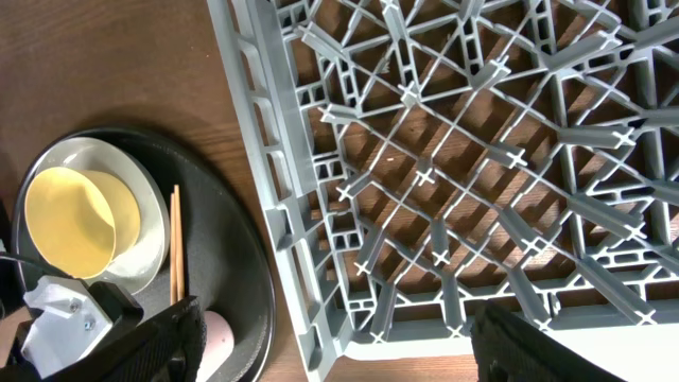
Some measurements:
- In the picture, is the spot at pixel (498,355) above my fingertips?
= no
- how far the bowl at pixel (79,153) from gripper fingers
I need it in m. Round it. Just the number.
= 0.42
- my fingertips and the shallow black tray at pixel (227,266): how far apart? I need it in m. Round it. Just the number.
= 0.31
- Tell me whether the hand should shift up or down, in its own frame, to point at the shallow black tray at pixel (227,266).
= down
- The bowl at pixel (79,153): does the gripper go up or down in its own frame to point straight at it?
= down
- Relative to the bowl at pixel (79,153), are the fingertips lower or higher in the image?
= lower
